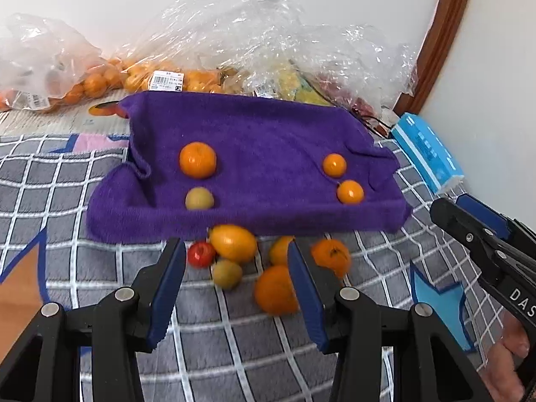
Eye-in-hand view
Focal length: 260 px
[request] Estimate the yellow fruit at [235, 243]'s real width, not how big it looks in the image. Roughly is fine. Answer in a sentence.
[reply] A gripper closing on the yellow fruit at [235, 243] needs an opening of about 1 inch.
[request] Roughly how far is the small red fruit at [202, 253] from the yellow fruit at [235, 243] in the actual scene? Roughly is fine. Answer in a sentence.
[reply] A string stretched from the small red fruit at [202, 253] to the yellow fruit at [235, 243] would measure 1 inch.
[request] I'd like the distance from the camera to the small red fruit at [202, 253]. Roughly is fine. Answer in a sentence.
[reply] The estimated depth of the small red fruit at [202, 253] from the camera is 8 inches.
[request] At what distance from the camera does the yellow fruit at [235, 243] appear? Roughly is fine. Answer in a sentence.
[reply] The distance between the lens and the yellow fruit at [235, 243] is 9 inches.
